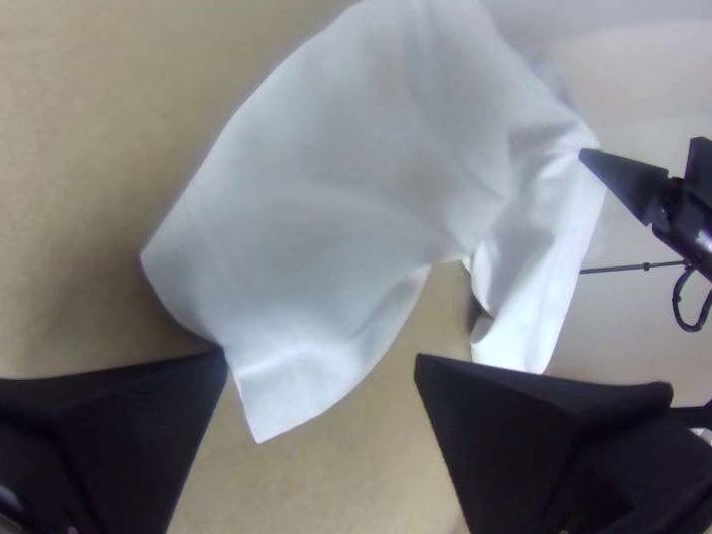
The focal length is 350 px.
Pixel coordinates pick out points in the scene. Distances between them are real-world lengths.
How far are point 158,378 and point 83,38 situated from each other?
10.3 cm

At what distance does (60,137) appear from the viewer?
0.06m

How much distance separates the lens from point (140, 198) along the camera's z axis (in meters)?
0.08

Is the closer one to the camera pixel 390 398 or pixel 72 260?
pixel 72 260

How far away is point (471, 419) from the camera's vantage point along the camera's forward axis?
7.7 cm

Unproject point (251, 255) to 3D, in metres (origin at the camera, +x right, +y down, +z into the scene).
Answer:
(-0.033, -0.004, 0.106)

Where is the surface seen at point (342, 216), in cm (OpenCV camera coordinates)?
(-0.5, -2.0, 13.6)

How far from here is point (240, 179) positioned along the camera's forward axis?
105 millimetres

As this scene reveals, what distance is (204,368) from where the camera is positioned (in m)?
0.09

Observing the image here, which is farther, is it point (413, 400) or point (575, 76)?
point (575, 76)

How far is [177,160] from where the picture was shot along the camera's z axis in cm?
9.0

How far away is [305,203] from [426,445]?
0.16 metres

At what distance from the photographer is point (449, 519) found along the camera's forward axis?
0.23 metres

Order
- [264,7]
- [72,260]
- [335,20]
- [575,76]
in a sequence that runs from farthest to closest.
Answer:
1. [575,76]
2. [335,20]
3. [264,7]
4. [72,260]

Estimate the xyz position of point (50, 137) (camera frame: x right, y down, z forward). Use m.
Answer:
(-0.079, -0.036, 0.060)

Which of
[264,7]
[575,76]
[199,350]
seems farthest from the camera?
[575,76]

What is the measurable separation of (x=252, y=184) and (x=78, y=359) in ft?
0.25

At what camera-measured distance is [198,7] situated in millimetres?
93

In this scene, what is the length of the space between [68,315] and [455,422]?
4.17 inches

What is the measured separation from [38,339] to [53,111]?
62 mm

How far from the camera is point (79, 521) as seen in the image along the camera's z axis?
0.03 meters

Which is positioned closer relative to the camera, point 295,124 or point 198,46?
point 198,46

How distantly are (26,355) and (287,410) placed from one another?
88 millimetres
